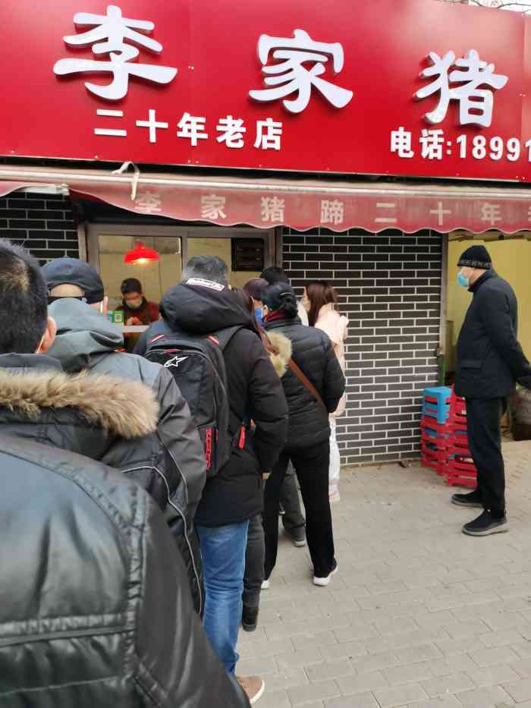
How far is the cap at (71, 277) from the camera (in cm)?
161.5
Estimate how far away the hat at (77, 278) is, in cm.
161.5
